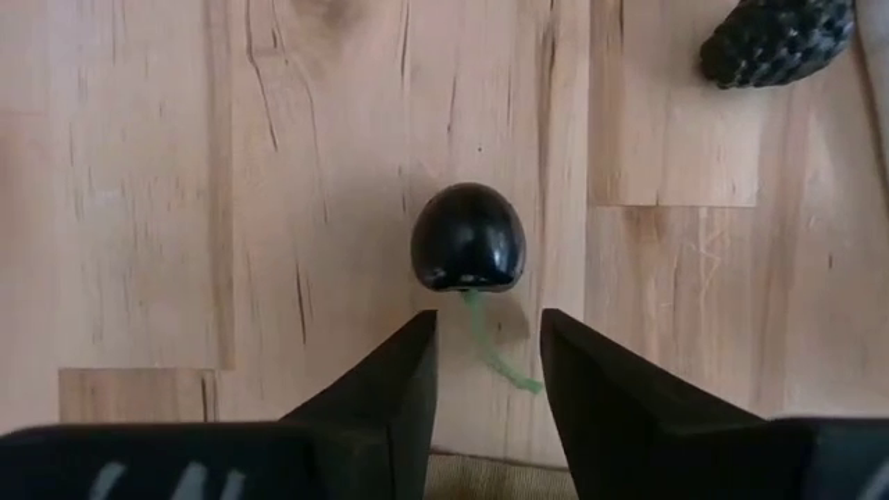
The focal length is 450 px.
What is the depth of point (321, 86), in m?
0.106
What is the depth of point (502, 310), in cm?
11.1
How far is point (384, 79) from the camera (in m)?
0.106
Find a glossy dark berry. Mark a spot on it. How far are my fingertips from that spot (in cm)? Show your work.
Where the fingertips would meet: at (497, 326), depth: about 10.9 cm
Glossy dark berry: at (467, 240), depth: about 9.2 cm
Ahead = object depth - fingertip depth = 9.2 - 10.9 = -1.7 cm
Right of the fingertips: about -0.8 cm
Down from the fingertips: about -2.0 cm
Straight-line distance = sqrt(ahead^2 + right^2 + down^2) = sqrt((-1.7)^2 + (-0.8)^2 + (-2.0)^2) = 2.7 cm
